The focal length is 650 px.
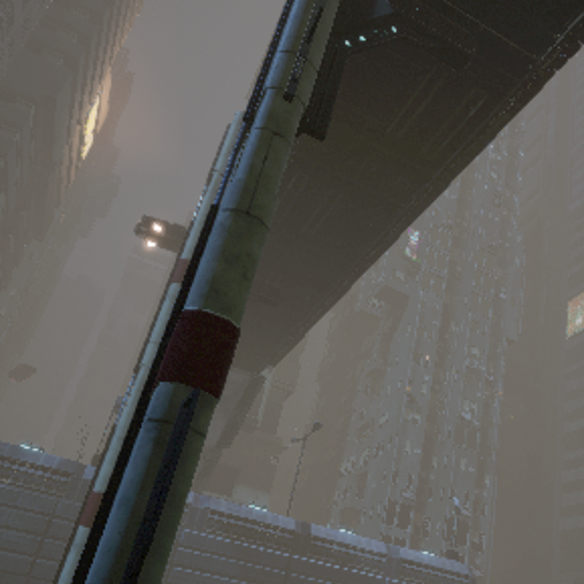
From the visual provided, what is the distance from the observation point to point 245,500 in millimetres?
55072

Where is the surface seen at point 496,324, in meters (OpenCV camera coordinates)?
(22.52, 3.62, 67.96)

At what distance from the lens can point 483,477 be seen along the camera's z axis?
59083 millimetres

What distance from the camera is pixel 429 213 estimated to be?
229 ft

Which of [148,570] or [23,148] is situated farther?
[23,148]

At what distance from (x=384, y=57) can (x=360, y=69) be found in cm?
77

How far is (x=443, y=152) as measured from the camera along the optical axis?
19.0 m

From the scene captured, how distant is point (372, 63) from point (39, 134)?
52426 mm

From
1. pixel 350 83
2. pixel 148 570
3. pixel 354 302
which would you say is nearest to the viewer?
pixel 148 570

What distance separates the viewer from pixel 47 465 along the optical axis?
33958mm

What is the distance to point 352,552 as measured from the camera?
36549 mm

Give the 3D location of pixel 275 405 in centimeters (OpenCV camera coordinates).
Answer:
(-112, 1072, 6051)

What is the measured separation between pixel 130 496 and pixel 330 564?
30.8 metres

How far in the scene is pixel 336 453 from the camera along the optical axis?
6875 cm

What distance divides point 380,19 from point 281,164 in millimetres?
5802

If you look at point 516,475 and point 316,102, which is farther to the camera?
point 516,475

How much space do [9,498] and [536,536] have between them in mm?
57282

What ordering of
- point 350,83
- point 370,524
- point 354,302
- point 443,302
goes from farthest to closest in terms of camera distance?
point 354,302 > point 443,302 > point 370,524 > point 350,83

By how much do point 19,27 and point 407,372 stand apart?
42760 mm

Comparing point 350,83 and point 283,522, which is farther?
point 283,522

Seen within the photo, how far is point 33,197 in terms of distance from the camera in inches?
2869

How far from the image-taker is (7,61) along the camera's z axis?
58.7 m

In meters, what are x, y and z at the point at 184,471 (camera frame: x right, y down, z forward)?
(-1.27, 2.26, 8.19)
